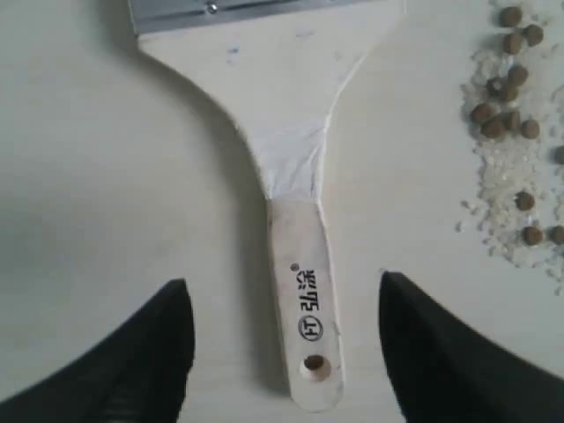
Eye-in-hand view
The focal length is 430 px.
[INFO] hand-frame displacement to the paint brush at <296, 176>: Right 5 mm, up 18 mm and forward 59 mm.
